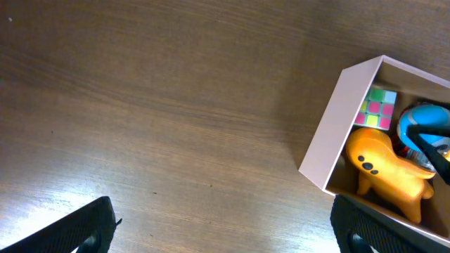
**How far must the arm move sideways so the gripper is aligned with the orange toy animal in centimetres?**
right 24

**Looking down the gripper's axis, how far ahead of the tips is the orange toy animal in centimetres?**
19

